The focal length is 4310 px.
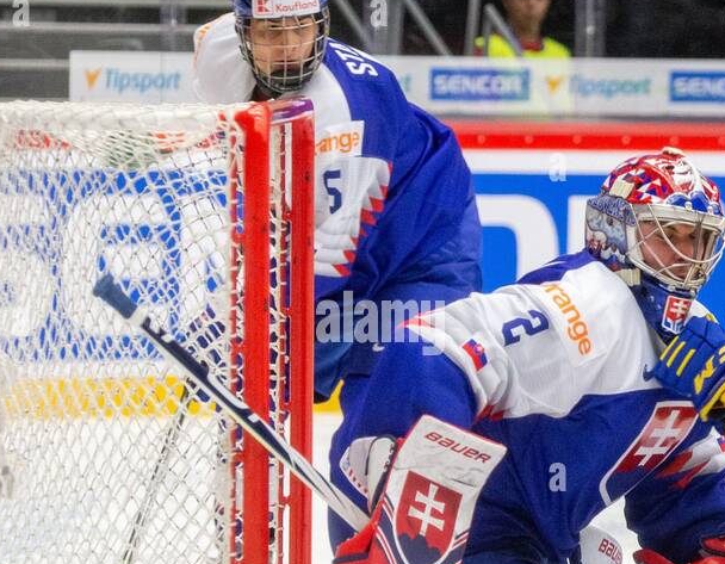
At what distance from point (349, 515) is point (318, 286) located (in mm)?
1599

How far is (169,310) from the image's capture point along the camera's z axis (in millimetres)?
6475

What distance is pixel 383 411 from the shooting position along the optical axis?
19.5 ft

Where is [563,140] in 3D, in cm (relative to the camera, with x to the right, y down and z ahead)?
(67, -47, 1439)

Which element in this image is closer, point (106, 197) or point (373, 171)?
point (106, 197)

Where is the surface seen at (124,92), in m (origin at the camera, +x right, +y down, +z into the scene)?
(-0.81, -0.64, 14.60)

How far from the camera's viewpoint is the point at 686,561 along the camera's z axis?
6580 mm

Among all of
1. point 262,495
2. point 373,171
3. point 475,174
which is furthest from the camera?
point 475,174

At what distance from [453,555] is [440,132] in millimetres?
2333

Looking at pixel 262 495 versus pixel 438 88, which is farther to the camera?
pixel 438 88

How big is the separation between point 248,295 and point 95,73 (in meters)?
8.99

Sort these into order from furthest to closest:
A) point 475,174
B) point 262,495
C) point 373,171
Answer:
point 475,174 → point 373,171 → point 262,495

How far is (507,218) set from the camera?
14210 mm

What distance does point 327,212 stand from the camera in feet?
24.2

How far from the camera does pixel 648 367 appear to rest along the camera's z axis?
6.09m

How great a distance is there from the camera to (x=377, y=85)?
749 centimetres

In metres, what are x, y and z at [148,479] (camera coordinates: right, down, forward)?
(-0.30, 0.28, 6.05)

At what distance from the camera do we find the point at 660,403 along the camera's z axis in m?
6.14

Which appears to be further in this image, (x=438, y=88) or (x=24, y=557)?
(x=438, y=88)

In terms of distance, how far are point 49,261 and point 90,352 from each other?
0.15 metres

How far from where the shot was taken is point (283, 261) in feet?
21.2

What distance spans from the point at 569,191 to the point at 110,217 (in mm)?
8043

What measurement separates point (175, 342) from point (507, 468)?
81cm
